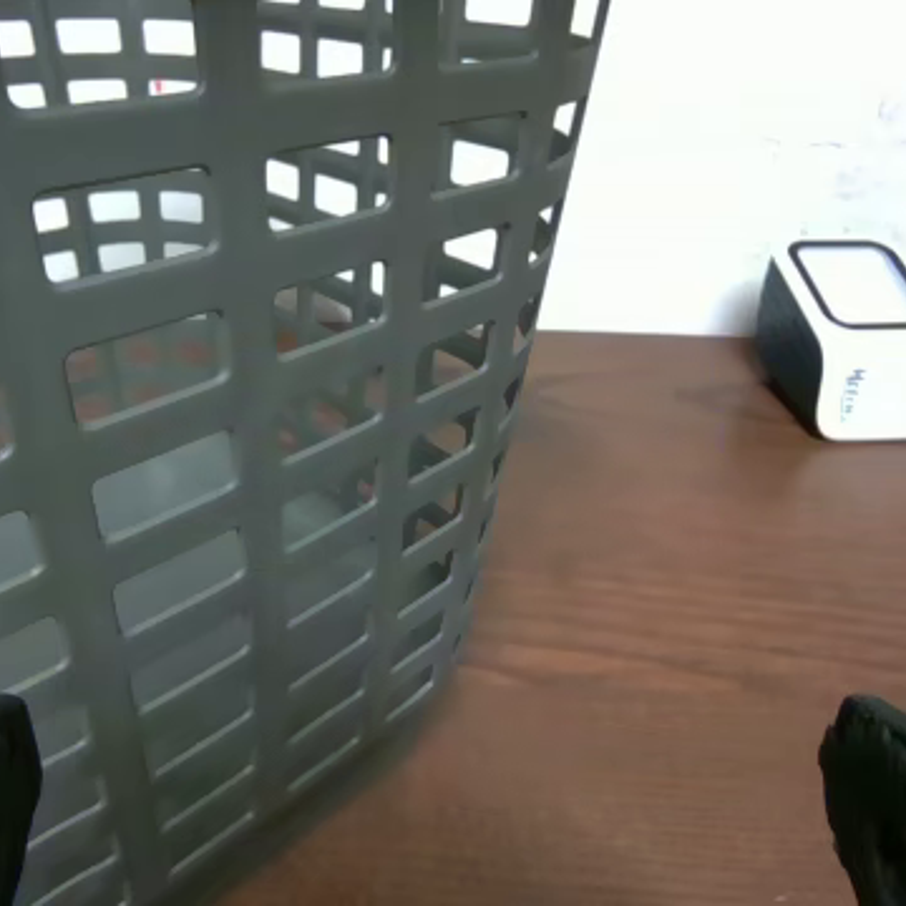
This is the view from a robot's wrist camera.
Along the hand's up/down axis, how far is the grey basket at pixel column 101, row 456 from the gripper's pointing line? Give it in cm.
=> Up 1.6 cm.
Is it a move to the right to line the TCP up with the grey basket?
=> No.
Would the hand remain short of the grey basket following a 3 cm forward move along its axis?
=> Yes.
